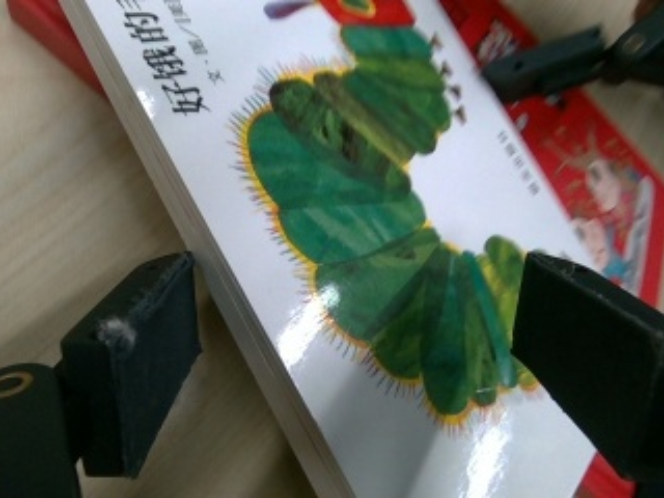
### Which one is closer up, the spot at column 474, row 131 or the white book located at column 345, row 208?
white book located at column 345, row 208

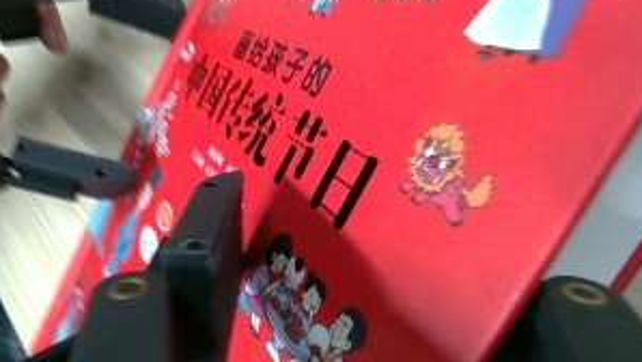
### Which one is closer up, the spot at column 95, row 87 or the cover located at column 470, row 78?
cover located at column 470, row 78

